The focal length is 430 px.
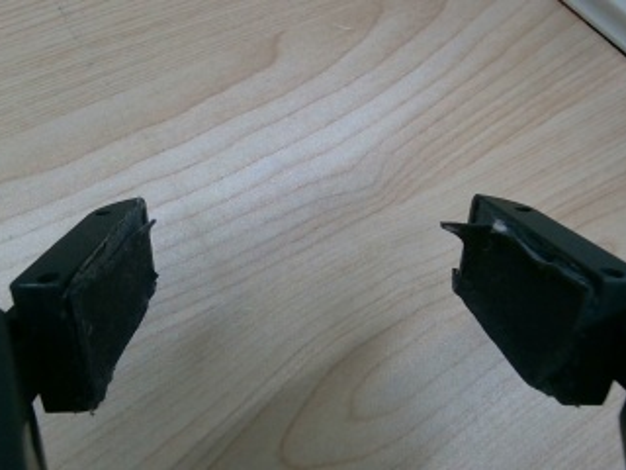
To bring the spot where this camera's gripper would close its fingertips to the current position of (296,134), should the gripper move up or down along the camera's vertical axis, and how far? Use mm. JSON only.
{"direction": "up", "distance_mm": 32}

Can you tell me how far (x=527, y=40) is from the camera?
18.8cm

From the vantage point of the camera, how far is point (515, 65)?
0.181 m

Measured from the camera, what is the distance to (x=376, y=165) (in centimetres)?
15.2

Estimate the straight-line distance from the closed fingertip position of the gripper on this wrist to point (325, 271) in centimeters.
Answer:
3.1

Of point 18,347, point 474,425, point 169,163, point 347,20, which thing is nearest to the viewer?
point 18,347

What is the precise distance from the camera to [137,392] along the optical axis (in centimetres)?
11.1

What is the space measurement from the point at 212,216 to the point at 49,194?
53 mm

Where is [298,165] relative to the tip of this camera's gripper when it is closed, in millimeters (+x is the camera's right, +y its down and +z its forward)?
(-2, -20, 40)

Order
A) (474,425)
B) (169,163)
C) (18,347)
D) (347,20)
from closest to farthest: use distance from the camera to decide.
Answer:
(18,347) → (474,425) → (169,163) → (347,20)

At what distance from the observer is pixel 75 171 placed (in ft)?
0.446

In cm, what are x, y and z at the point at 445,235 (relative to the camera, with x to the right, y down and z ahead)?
(4.3, 0.0, 14.3)

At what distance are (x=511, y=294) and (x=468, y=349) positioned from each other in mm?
57

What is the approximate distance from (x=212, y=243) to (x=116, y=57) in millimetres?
87

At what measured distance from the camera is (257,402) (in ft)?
0.376

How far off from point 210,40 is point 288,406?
139 millimetres

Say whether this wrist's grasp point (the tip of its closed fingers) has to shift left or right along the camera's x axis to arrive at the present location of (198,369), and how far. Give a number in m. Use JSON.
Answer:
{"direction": "left", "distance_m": 0.028}

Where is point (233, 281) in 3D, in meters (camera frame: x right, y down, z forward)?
(-0.024, 0.014, 0.128)

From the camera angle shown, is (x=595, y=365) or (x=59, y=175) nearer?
(x=595, y=365)

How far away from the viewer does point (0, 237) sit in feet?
0.405

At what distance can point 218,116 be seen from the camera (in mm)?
152

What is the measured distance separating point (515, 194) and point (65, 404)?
14.7cm

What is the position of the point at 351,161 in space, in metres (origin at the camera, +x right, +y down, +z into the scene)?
(0.013, -0.026, 0.151)

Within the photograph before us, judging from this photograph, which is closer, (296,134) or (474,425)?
(474,425)

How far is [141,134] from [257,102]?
4.3 cm

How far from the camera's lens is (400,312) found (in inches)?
5.15
